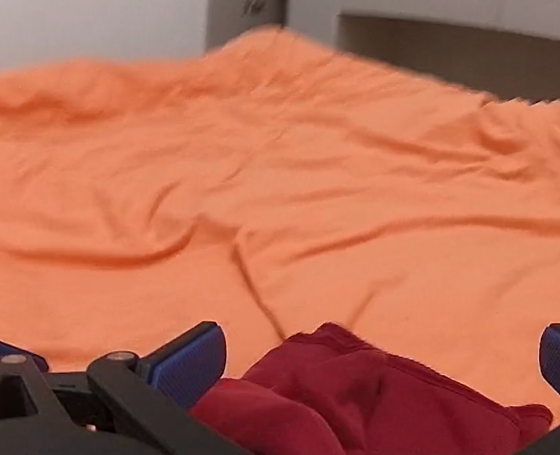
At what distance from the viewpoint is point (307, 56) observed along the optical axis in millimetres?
1346

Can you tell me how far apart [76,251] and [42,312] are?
127 millimetres

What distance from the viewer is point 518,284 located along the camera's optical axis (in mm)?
473

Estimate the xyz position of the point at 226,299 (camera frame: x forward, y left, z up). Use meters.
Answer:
(0.467, 0.052, -0.068)

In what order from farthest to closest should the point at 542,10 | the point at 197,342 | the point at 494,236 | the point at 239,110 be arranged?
1. the point at 542,10
2. the point at 239,110
3. the point at 494,236
4. the point at 197,342

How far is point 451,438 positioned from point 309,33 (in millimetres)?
2020

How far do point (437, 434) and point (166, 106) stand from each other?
0.987m

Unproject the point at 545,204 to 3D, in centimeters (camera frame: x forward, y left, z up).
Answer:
(65.2, -39.0, 3.2)

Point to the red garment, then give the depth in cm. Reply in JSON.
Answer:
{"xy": [372, 399], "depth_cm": 31.8}

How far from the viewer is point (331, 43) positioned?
6.532 feet

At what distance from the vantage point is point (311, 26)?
2033 mm

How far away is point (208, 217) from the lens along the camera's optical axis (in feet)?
1.871

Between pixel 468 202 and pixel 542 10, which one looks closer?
pixel 468 202

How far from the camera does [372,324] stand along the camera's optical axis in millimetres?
425

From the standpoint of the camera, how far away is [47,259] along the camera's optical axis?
1.674 ft

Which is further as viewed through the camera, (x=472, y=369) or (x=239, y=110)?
(x=239, y=110)

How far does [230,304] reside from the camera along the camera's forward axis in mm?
461

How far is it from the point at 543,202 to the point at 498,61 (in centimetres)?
127.6
